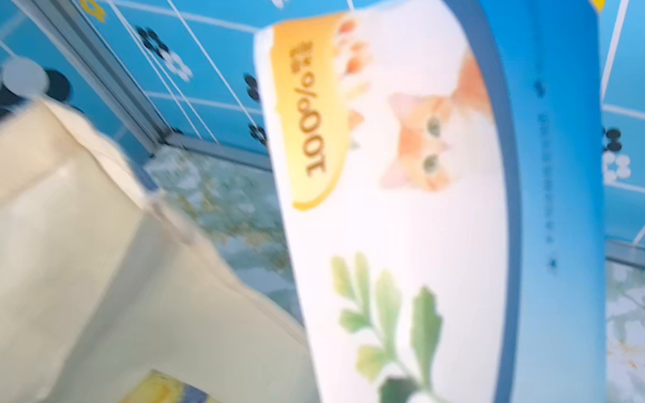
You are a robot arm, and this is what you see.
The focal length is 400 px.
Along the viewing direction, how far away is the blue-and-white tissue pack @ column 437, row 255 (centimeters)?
5.6
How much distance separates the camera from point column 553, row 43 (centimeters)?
5.6
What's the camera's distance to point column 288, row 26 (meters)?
0.078
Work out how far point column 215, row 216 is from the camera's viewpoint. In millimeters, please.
598
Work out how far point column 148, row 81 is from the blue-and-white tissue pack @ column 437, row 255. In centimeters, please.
74.6
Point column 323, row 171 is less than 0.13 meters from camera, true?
yes
